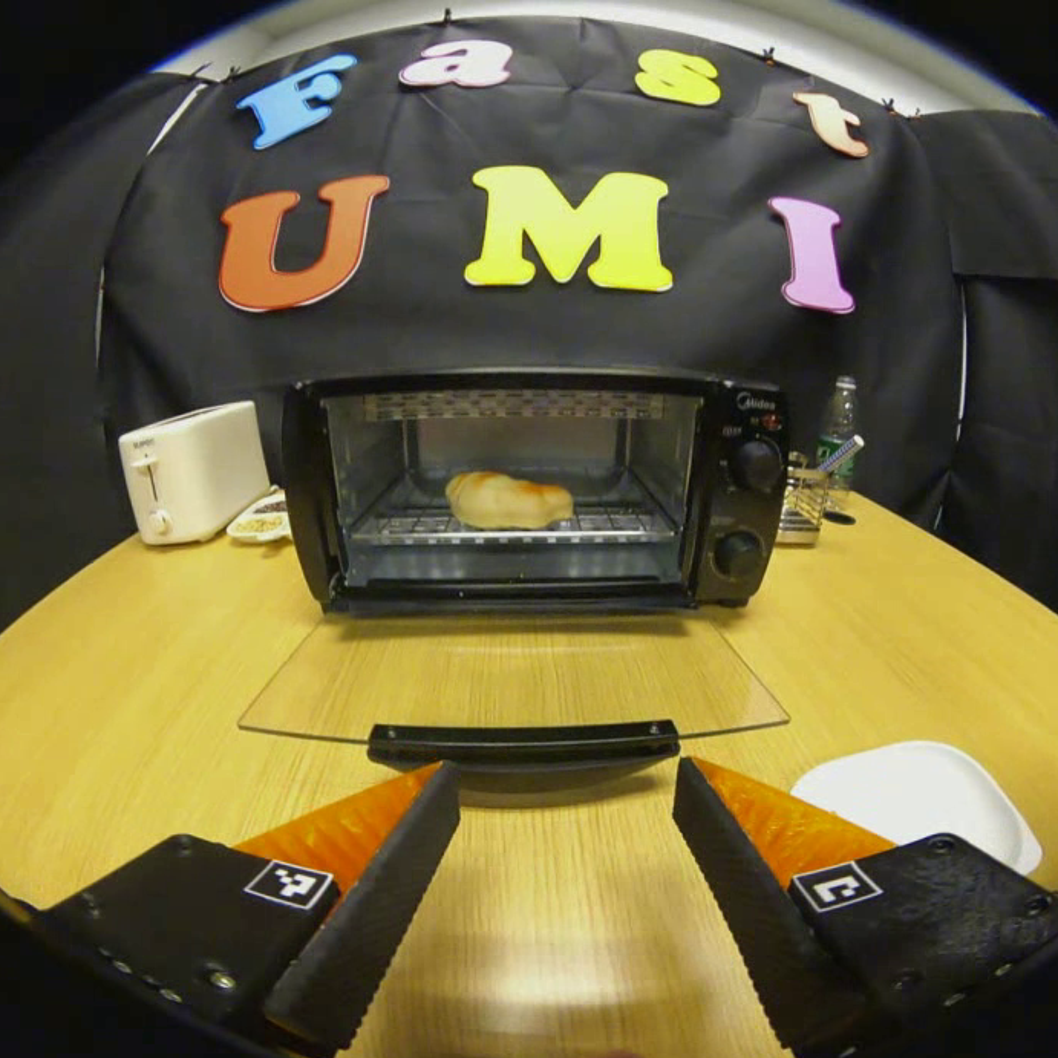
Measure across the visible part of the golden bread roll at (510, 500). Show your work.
Physical span ≈ 8.7 cm
Endpoints: (447, 500), (571, 500)
Apparent span = 571 - 447 = 124 px
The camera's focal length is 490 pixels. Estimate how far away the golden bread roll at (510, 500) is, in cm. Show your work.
Depth = focal length · physical span / apparent span = 490 · 8.7 / 124 = 34.4 cm
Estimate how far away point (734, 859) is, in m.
0.089
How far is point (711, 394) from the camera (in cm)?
28.4
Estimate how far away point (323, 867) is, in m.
0.076
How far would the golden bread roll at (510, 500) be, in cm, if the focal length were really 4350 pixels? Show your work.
Depth = focal length · physical span / apparent span = 4350 · 8.7 / 124 = 305.2 cm
